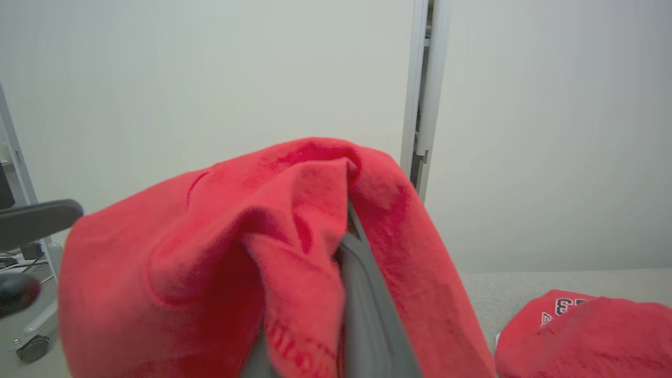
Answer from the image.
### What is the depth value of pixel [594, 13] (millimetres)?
528 millimetres

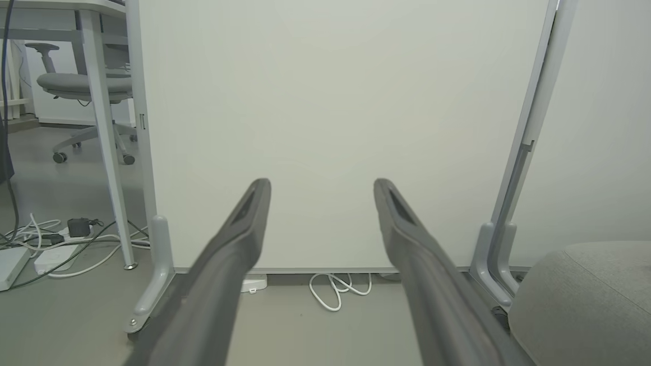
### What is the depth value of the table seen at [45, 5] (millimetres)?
634 millimetres

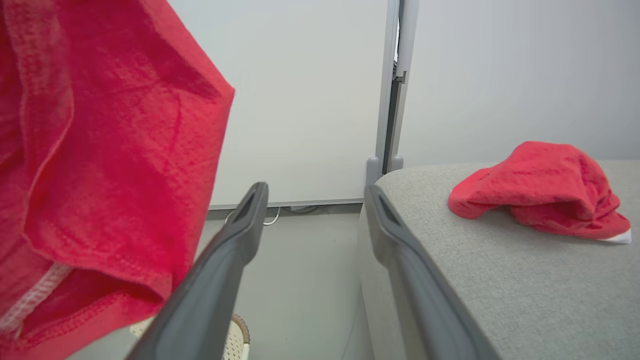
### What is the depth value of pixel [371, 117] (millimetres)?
734 millimetres

